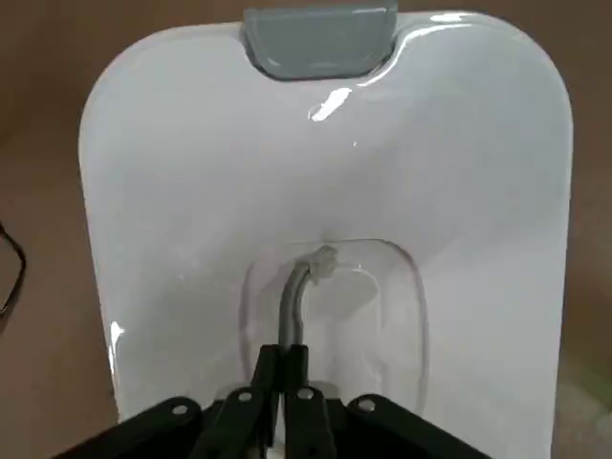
**distance camera the surface at column 19, row 373
(Unit: mm)**
475 millimetres from the camera.

**which is nearer, the surface at column 368, row 224 or the surface at column 89, row 18**
I'd say the surface at column 368, row 224.

**Which is nearer to us in this shot, the surface at column 46, row 433 or the surface at column 463, row 302?**
Pretty sure it's the surface at column 463, row 302.

**what depth is the surface at column 134, row 354 at
(Unit: mm)**
About 177 millimetres.

